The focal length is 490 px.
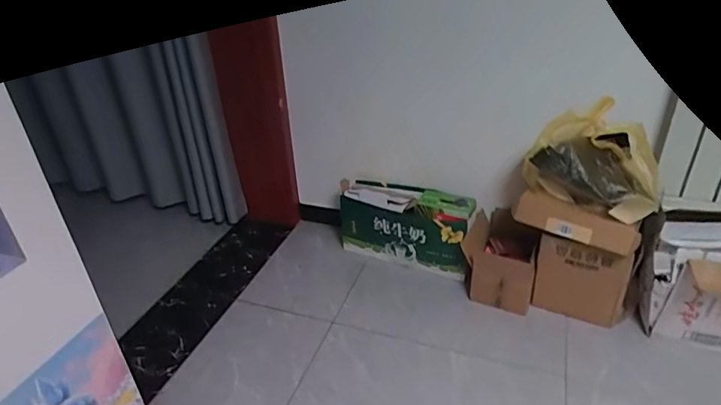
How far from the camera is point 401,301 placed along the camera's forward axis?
5.775 feet

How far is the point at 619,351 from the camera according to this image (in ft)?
5.291

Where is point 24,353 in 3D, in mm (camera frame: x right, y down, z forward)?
(-677, 305, 992)

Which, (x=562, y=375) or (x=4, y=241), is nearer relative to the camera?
(x=4, y=241)

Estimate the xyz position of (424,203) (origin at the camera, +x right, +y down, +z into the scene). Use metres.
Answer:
(0.233, 0.004, 1.789)

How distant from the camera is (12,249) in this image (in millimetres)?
922

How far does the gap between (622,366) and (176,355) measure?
4.712 ft

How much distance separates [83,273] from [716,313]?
1.713 m

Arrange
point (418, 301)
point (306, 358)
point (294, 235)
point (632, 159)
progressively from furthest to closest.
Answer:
1. point (294, 235)
2. point (418, 301)
3. point (306, 358)
4. point (632, 159)

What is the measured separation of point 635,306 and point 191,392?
143.5 centimetres

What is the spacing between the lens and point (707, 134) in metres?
1.438

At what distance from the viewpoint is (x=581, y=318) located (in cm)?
166.3

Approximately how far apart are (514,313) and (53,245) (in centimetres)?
136.5

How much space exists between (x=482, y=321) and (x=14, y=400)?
131.3cm

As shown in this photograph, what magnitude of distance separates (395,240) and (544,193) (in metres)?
0.567

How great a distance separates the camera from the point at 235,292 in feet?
5.824

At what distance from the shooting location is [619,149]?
1448mm

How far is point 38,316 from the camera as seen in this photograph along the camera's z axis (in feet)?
3.322

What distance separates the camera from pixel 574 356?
1.611m

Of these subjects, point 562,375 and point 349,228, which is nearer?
point 562,375

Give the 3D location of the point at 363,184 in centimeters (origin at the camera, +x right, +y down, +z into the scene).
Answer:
(1.3, -7.2, 191.8)

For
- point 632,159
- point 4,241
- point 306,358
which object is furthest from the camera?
point 306,358
